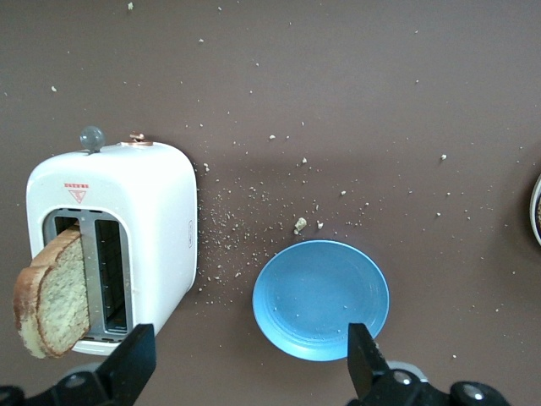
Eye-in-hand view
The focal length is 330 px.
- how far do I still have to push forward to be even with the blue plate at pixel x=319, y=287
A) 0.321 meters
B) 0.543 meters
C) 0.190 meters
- A) 0.321 meters
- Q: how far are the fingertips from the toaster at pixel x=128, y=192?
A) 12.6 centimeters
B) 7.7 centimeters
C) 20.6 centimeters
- C) 20.6 centimeters
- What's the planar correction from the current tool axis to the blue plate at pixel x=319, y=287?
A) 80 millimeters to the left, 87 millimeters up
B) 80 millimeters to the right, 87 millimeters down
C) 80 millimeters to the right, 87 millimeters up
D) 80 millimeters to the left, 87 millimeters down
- B) 80 millimeters to the right, 87 millimeters down
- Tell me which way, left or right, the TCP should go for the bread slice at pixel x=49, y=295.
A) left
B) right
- A) left
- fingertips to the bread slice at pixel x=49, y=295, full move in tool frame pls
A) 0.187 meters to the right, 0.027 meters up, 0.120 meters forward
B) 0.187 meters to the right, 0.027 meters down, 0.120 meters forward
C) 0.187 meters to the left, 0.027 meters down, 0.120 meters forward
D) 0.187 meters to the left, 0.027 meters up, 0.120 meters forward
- C) 0.187 meters to the left, 0.027 meters down, 0.120 meters forward
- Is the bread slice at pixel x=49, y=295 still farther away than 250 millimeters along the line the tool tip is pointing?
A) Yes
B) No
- B) No
